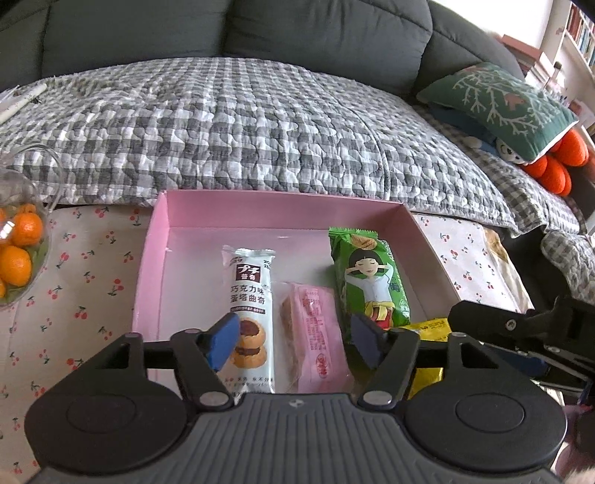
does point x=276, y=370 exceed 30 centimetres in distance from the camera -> No
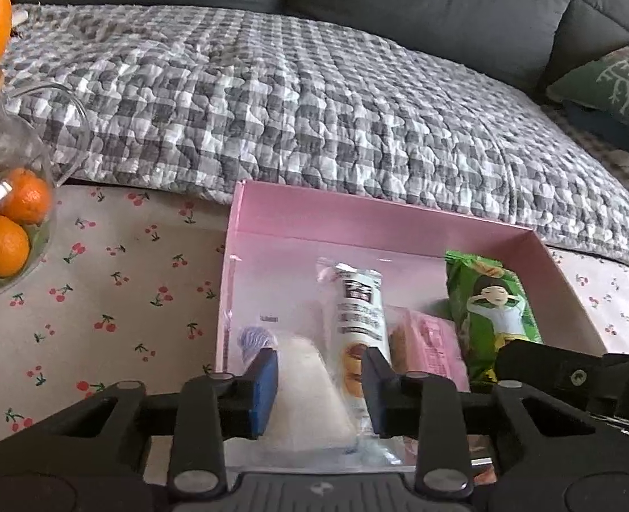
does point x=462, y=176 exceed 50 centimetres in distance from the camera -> No
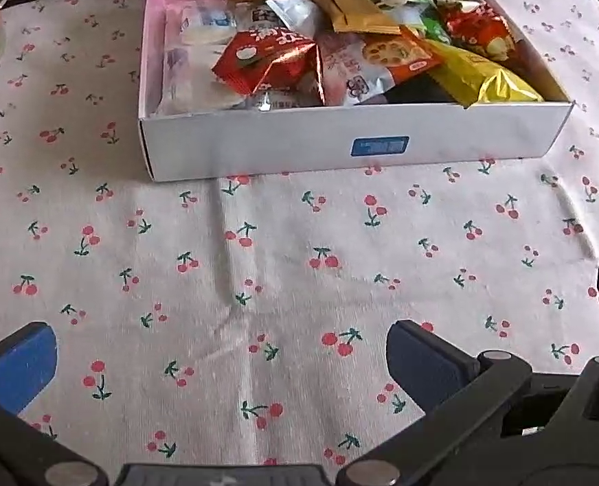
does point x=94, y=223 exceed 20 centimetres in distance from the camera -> Yes
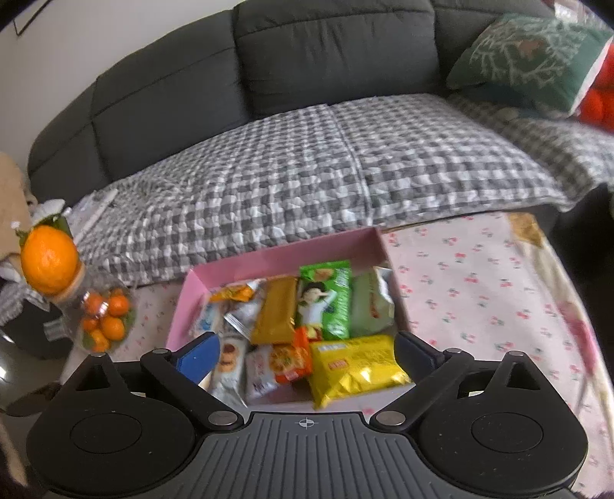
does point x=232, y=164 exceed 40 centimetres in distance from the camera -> Yes
